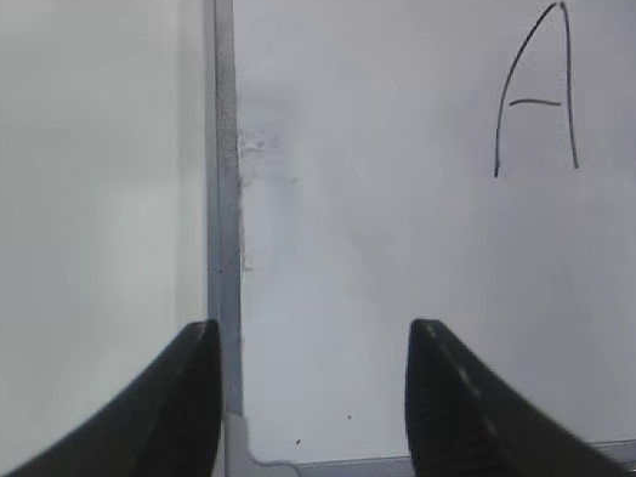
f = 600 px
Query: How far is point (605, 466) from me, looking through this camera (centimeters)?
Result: 7.3 centimeters
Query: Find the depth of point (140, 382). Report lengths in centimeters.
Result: 9.2 centimeters
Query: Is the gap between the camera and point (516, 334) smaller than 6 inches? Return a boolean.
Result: false
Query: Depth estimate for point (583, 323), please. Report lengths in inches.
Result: 13.0 inches
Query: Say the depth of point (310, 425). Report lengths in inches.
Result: 11.5 inches
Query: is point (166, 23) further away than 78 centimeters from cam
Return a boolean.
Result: false
